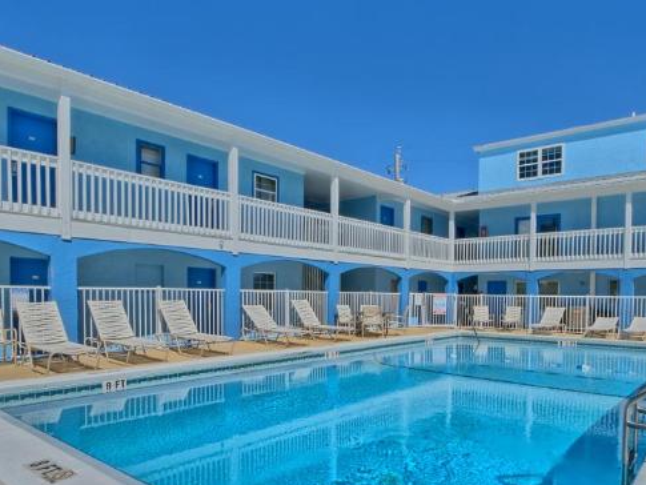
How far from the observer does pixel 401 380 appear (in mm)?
9404

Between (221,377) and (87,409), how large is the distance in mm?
2643

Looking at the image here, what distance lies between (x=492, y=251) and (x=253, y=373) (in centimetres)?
1310

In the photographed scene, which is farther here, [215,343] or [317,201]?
[317,201]

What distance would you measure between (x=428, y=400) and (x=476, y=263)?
510 inches

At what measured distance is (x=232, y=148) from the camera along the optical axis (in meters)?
13.6

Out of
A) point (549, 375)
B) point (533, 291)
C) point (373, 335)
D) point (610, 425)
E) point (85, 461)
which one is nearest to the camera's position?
point (85, 461)

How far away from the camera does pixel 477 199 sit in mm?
20021

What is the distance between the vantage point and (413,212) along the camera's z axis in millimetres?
22389

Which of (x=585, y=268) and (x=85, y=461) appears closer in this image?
(x=85, y=461)

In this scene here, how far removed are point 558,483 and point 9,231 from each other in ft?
33.1

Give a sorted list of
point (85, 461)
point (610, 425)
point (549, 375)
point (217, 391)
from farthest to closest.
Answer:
point (549, 375)
point (217, 391)
point (610, 425)
point (85, 461)

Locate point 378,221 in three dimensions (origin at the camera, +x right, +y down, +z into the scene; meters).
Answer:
(2.42, -0.70, 20.41)

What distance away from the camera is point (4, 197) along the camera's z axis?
1057cm

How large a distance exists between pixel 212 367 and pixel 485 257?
13.7 metres

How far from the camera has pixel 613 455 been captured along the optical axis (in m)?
5.17

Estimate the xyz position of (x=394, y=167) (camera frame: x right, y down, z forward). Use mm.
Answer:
(5769, -5448, 38657)

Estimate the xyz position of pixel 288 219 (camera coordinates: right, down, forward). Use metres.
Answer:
(-0.90, -0.56, 14.71)

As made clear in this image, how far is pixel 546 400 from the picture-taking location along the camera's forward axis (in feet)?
25.3

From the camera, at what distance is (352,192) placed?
20.5 metres

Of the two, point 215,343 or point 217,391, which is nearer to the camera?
point 217,391

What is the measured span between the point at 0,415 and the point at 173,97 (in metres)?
8.84

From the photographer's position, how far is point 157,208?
12.1 meters
